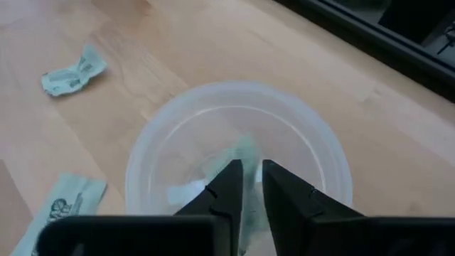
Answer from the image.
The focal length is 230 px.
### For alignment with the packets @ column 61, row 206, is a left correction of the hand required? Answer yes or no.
yes

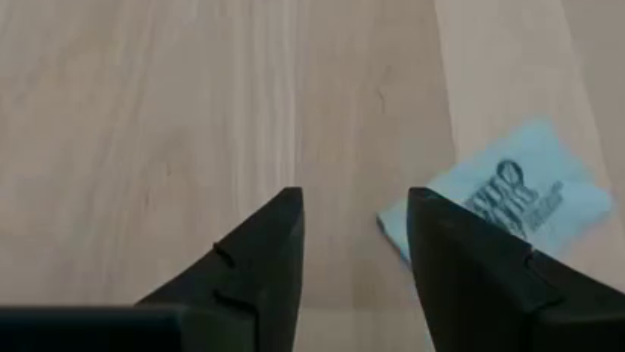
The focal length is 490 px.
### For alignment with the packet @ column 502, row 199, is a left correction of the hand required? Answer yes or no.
no

